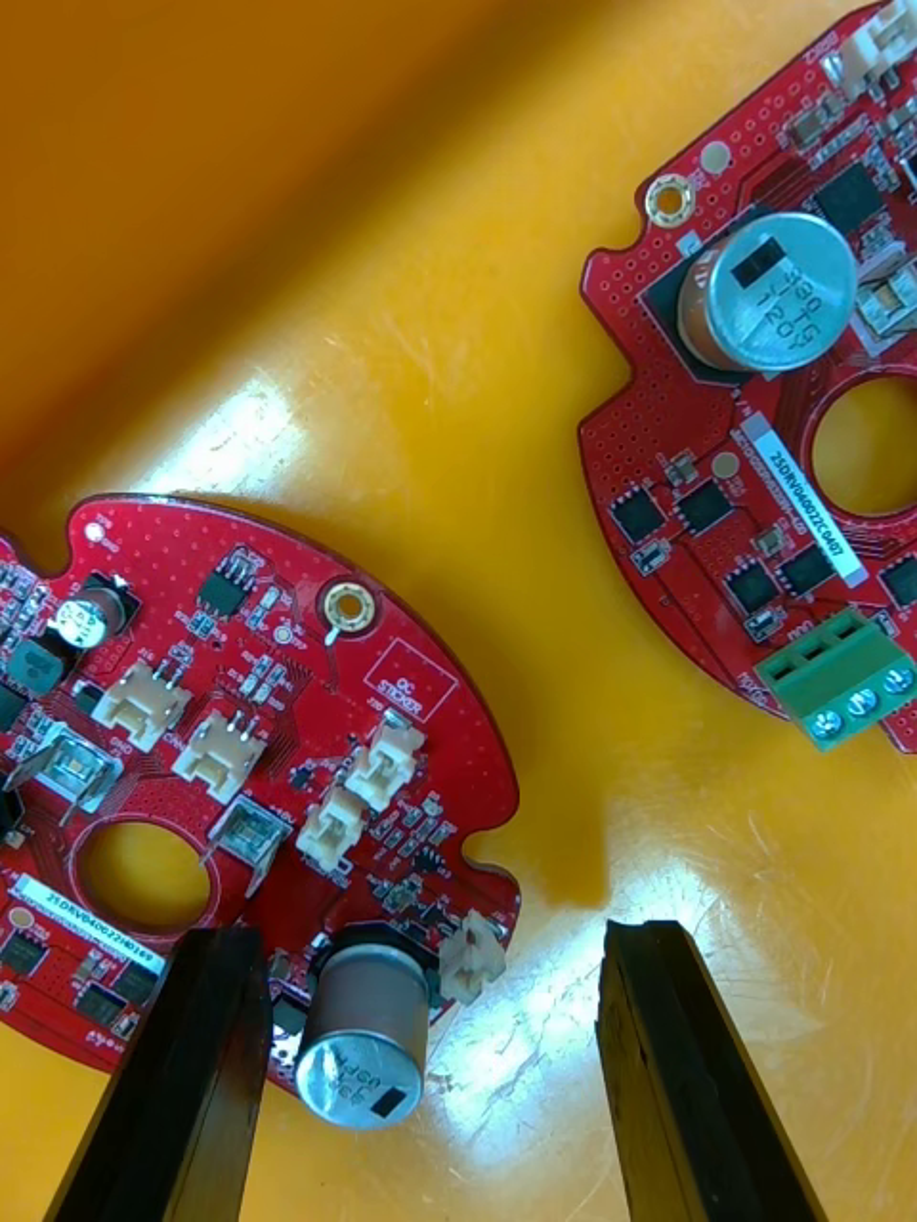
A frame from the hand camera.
What width must the gripper clear to close on the silver capacitor near [365, 1041] in mm? I'd say 15 mm.
How far away does the silver capacitor near [365, 1041] sit from the point where this was shot in mm? Its depth is about 87 mm.
Quick one: depth of the circuit board near [251, 766] in mm? Close to 95 mm.
